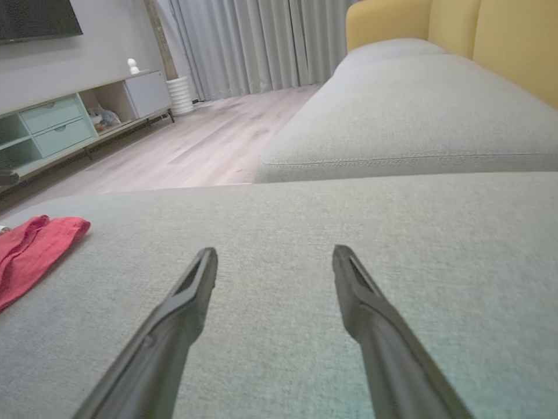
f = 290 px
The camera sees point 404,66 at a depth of 99.7 cm.
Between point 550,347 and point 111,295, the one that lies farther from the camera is point 111,295.
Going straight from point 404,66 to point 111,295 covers 110.2 cm.
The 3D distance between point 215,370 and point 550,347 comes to 15.8 cm.
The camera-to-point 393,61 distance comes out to 117.1 cm.
